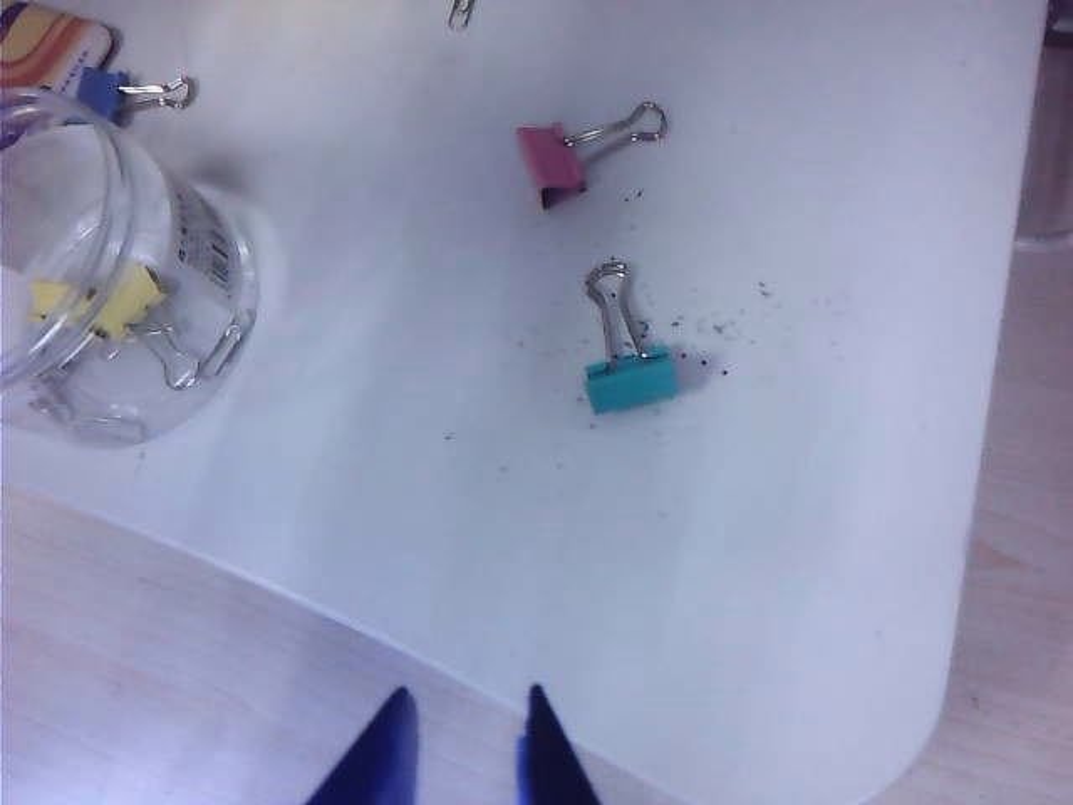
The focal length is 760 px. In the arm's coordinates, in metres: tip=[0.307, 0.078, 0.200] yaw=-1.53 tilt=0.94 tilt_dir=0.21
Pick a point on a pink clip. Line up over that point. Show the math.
Pink clip: pixel (554, 163)
Where the gripper would land: (619, 698)
Error right in the picture ≈ -0.017 m
Error up in the picture ≈ 0.165 m
Picture right, in the arm's axes = (cos(yaw), sin(yaw)) = (cos(-1.53), sin(-1.53)) = (0.041, -0.999)
Picture up, in the arm's axes = (-sin(yaw), cos(yaw)) = (0.999, 0.041)
Move = error right * picture right + error up * picture up = -0.017 * (0.041, -0.999) + 0.165 * (0.999, 0.041) = (0.164, 0.024) m
New position = tip + move = (0.307, 0.078) + (0.164, 0.024) = (0.471, 0.102) m
Distance to move = sqrt(0.164^2 + 0.024^2) = 0.166 m
Already lined up (within 0.02 m)? 0.166 >= 0.02, so no
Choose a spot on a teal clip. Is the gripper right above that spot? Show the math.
Teal clip: pixel (632, 378)
Where the gripper would land: (619, 698)
Error right in the picture ≈ 0.008 m
Error up in the picture ≈ 0.087 m
Picture right, in the arm's axes = (cos(yaw), sin(yaw)) = (cos(-1.53), sin(-1.53)) = (0.041, -0.999)
Picture up, in the arm's axes = (-sin(yaw), cos(yaw)) = (0.999, 0.041)
Move = error right * picture right + error up * picture up = 0.008 * (0.041, -0.999) + 0.087 * (0.999, 0.041) = (0.087, -0.004) m
New position = tip + move = (0.307, 0.078) + (0.087, -0.004) = (0.394, 0.074) m
Distance to move = sqrt(0.087^2 + (-0.004)^2) = 0.087 m
Lined up (within 0.02 m)? 0.087 >= 0.02, so no
